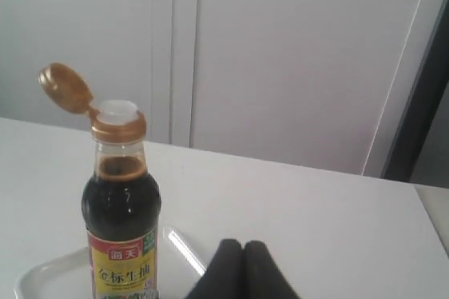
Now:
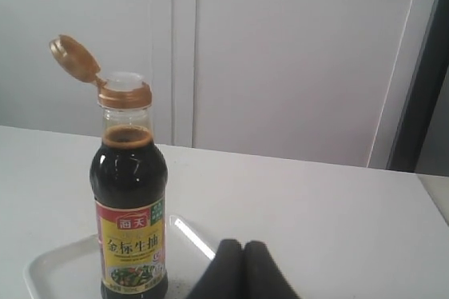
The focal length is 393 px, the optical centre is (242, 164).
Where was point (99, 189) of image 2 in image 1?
[90, 220]
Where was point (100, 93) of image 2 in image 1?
[92, 126]
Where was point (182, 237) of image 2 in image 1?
[175, 251]
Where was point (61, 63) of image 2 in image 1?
[49, 95]
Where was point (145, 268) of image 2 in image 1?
[136, 295]
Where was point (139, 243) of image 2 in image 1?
[130, 273]
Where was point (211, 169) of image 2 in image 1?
[207, 174]
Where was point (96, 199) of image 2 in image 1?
[87, 229]
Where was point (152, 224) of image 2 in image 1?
[143, 254]
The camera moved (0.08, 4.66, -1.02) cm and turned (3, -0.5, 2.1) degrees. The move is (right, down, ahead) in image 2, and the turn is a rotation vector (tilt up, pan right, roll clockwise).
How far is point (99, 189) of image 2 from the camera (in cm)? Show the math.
Same point in image 1: (90, 220)
Lens distortion: small
With the camera's turn undone = (90, 220) rotated by (-3, 0.5, -2.1) degrees = (95, 246)
Parallax in y = 246 - 189 = 57 px
Pixels from centre = 246 - 164 = 82 px
Depth = (focal length · move down - pixels from centre · move ahead) / parallax = (393 · 4.66 - 82 · (-1.02)) / 57 = (1831.38 - (-83.64)) / 57 = 1915.02 / 57 = 33.6 cm
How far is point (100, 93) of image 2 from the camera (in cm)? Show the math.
Same point in image 1: (92, 126)
Lens distortion: small
With the camera's turn undone = (92, 126) rotated by (-3, 0.5, -2.1) degrees = (95, 152)
Parallax in y = 152 - 93 = 59 px
Pixels from centre = 152 - 164 = -12 px
Depth = (focal length · move down - pixels from centre · move ahead) / parallax = (393 · 4.66 - (-12) · (-1.02)) / 59 = (1831.38 - 12.24) / 59 = 1819.14 / 59 = 30.8 cm
